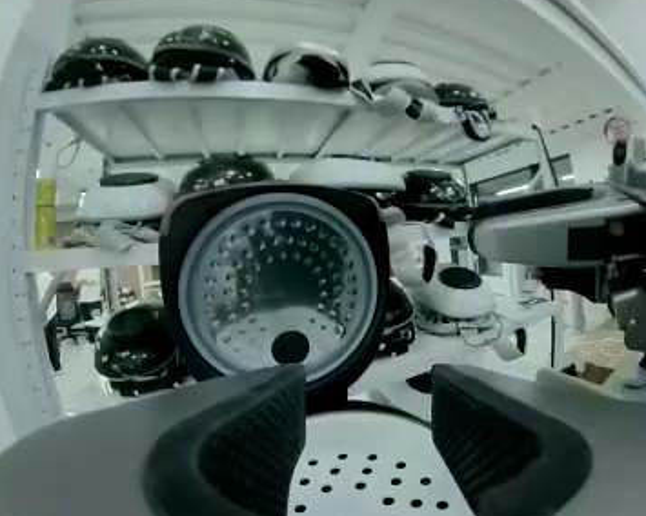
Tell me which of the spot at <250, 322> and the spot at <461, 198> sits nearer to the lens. spot at <250, 322>
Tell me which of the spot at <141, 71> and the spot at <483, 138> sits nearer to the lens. spot at <141, 71>
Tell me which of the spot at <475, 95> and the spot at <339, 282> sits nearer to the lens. spot at <339, 282>
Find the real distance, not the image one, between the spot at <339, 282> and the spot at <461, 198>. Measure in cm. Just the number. 72.1
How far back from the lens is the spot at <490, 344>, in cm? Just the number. 87.1
